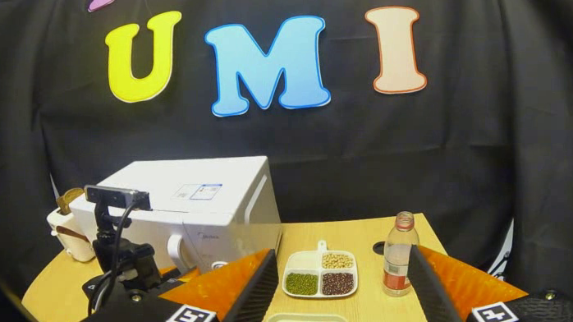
**is the microwave at [202, 201] closer than 1000 mm to the camera
(yes/no)**
yes

**How far into the scene is the red label at [396, 264], counting from the camera (mm)? No need to be exact.**
roughly 376 mm

**How far away from the viewer does the surface at [368, 232] sit (mm)? No need to be exact.**
roughly 641 mm

**How far away does the surface at [380, 58] sit from the point where this was shot (mm)? No need to be exact.**
roughly 635 mm

**Please compare the surface at [479, 310] and the surface at [243, 246] and say which is nearer to the camera.**
the surface at [479, 310]

**How far do you reckon the red label at [396, 264] is from the surface at [381, 292] (mm)? No need to be exact.**
roughly 125 mm

**What's the camera's distance to the surface at [542, 245] (mm)? No need to be exact.**
roughly 390 mm

**What's the depth of the surface at [381, 292] in this frame (mm)? No need to be exact.**
roughly 442 mm

